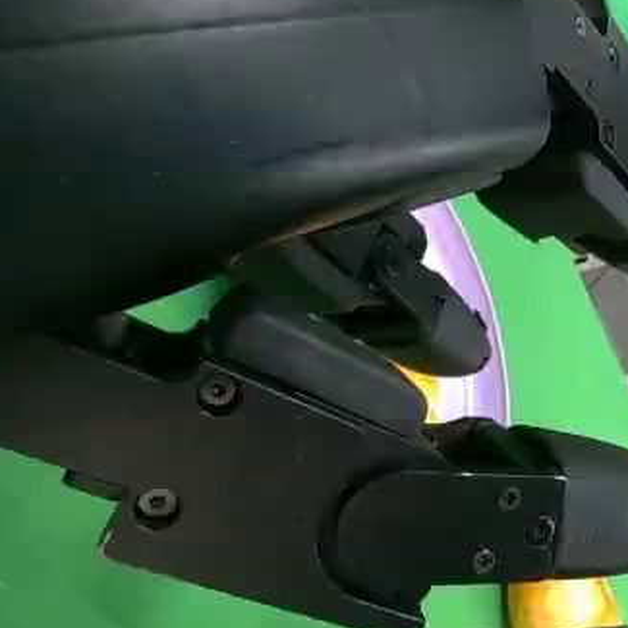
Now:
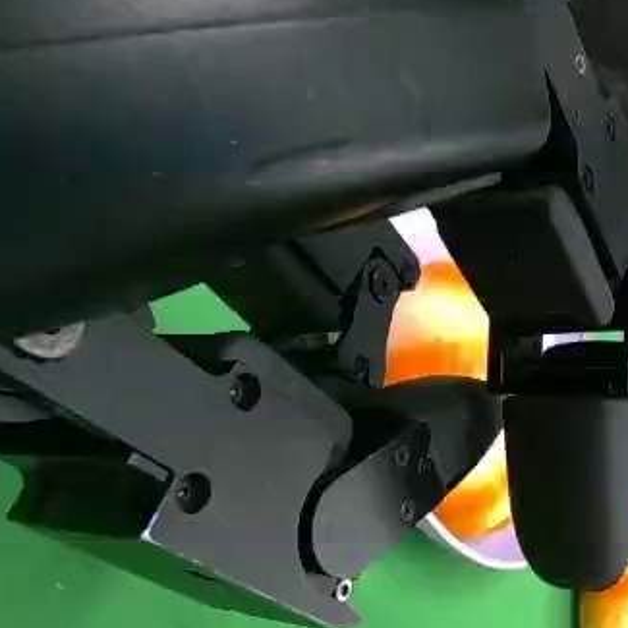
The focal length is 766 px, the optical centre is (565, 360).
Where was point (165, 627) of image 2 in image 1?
[98, 613]
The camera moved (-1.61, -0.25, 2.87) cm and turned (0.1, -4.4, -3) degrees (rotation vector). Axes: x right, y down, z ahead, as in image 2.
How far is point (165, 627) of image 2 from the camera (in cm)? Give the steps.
Match in image 1: (98, 613)
Lens distortion: too large to triangulate
Depth ≈ 18.3 cm
